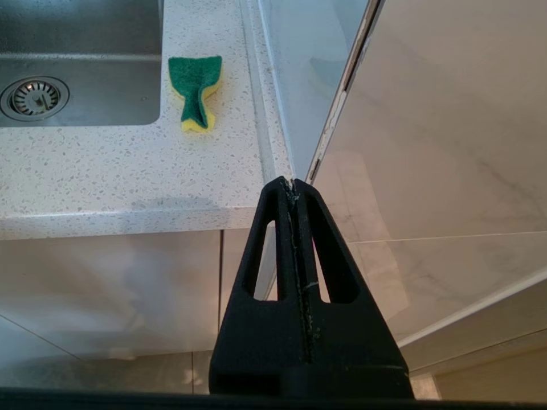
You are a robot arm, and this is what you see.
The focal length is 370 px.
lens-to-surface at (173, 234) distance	351 mm
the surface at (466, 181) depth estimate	267 mm
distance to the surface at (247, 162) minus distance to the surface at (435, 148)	115 mm
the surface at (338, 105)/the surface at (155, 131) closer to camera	The surface at (338, 105)
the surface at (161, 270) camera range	428 mm
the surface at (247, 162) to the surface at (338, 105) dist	159 mm
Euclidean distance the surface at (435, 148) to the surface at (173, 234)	238 mm
